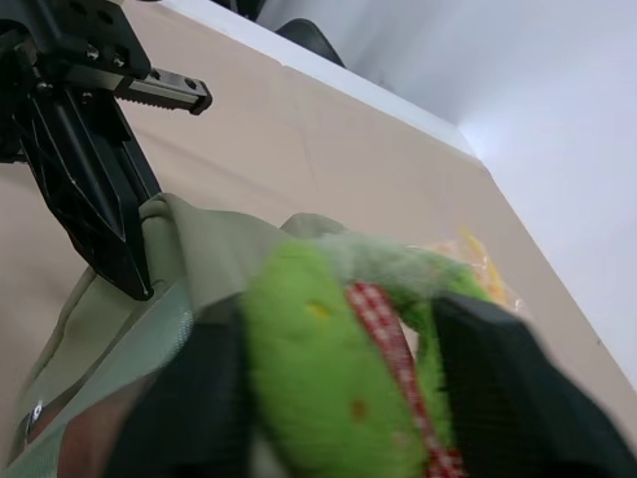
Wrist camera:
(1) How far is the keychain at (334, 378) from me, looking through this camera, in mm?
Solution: ~82 mm
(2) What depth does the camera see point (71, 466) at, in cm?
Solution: ~9.6 cm
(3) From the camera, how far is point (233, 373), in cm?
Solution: ~7.1 cm
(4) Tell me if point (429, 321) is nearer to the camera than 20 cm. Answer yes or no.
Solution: Yes
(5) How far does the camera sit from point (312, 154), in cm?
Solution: ~54.3 cm
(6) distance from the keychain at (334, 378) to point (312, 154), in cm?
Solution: ~47.3 cm
